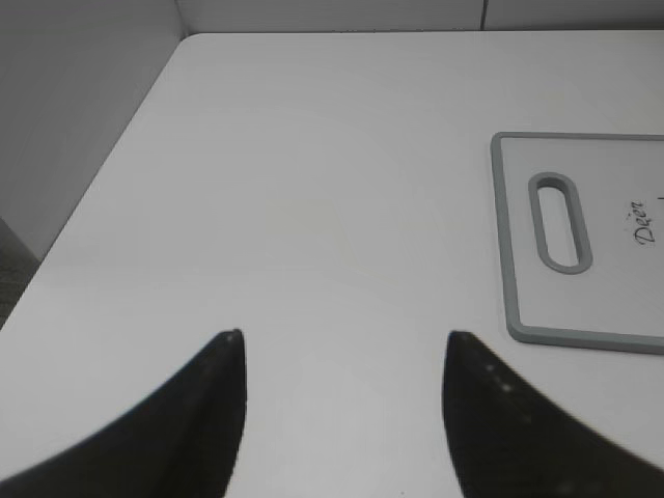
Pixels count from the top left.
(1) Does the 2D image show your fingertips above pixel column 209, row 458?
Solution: yes
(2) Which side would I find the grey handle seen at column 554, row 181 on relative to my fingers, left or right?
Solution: right
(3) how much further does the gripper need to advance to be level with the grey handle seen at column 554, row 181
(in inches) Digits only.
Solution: 13.7
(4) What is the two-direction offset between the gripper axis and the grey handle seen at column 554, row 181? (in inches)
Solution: right 7.6 and down 1.8
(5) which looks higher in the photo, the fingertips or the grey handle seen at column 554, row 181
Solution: the grey handle seen at column 554, row 181
